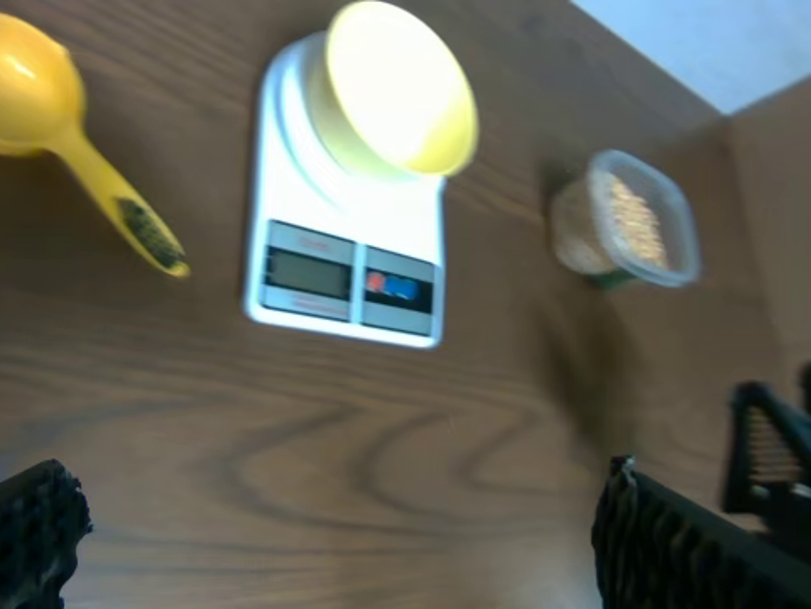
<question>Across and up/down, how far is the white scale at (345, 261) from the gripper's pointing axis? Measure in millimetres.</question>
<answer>The gripper should go 1 millimetre to the right and 61 millimetres down.</answer>
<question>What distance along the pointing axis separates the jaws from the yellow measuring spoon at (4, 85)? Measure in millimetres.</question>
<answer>I'd say 210 millimetres.</answer>
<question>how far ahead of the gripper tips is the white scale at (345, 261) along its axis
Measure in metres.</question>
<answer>The white scale at (345, 261): 0.27 metres.</answer>
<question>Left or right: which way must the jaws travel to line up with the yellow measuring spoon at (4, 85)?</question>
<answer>Pretty sure it's left.</answer>
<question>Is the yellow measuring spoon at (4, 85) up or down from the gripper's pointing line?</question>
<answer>Go up.</answer>
